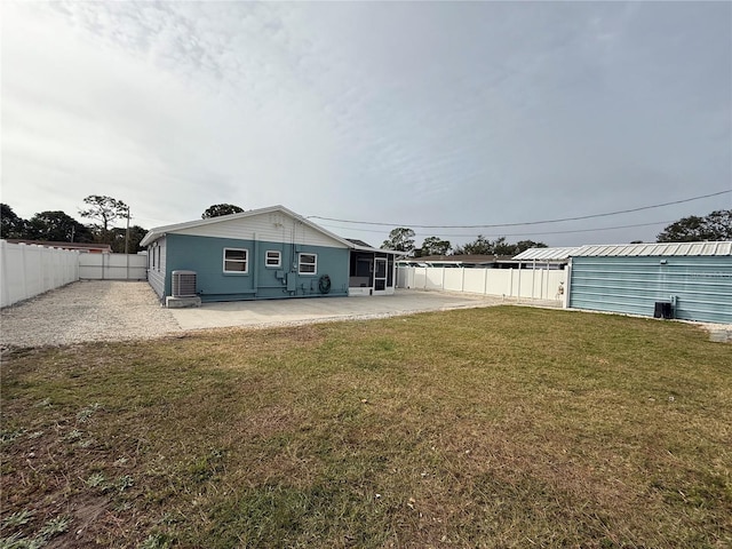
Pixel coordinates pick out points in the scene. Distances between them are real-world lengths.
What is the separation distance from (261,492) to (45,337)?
670 cm

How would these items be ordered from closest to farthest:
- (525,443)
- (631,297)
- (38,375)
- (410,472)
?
(410,472) < (525,443) < (38,375) < (631,297)

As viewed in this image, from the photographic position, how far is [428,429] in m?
3.05

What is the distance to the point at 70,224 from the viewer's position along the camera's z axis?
48062 millimetres

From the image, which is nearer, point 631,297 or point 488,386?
point 488,386

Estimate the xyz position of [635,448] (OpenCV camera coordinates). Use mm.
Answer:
(2354, 1524, 2793)

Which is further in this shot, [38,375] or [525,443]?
[38,375]

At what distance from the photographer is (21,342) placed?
18.6 ft

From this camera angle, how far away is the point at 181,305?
10742 mm

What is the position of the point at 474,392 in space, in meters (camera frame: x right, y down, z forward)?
(1.36, 1.49, 4.02)

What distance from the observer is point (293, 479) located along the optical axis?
7.38 feet

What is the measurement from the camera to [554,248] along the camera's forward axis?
65.1 feet

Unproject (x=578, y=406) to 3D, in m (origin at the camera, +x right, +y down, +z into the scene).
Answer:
(2.46, 1.53, 3.71)

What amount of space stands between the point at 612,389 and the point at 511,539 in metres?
3.57

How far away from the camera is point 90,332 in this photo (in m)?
6.67

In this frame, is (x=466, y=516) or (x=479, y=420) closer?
(x=466, y=516)

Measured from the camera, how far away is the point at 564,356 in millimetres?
6008

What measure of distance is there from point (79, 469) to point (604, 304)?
16.5 meters

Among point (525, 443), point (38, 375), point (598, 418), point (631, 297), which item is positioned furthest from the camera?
point (631, 297)

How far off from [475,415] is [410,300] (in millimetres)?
12849

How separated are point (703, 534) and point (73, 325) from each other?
10.2 meters

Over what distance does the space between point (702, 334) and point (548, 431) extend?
931cm

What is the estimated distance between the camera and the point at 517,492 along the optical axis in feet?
7.24
